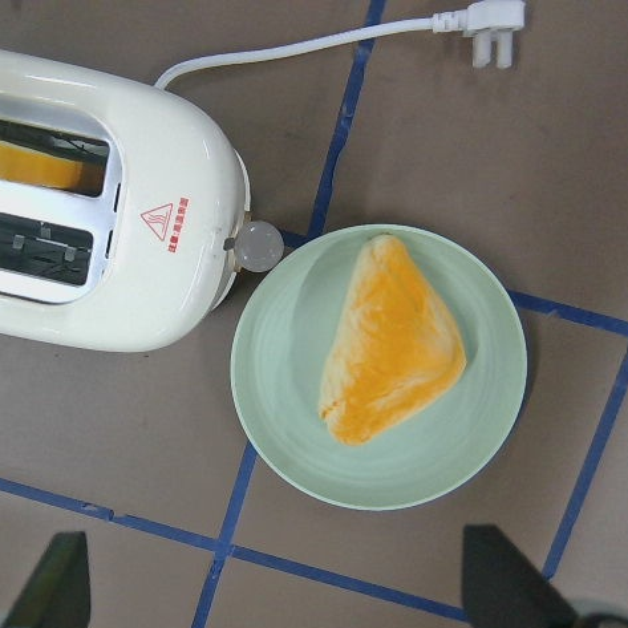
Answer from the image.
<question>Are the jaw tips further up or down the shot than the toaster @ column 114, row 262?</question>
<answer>In the shot, the jaw tips appear further down.</answer>
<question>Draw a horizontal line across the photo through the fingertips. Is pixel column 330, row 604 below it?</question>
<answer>Yes.</answer>
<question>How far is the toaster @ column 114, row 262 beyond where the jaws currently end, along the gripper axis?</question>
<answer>The toaster @ column 114, row 262: 13.3 centimetres.</answer>
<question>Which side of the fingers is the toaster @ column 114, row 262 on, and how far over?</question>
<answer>Estimate: 6.3 centimetres to the left.</answer>
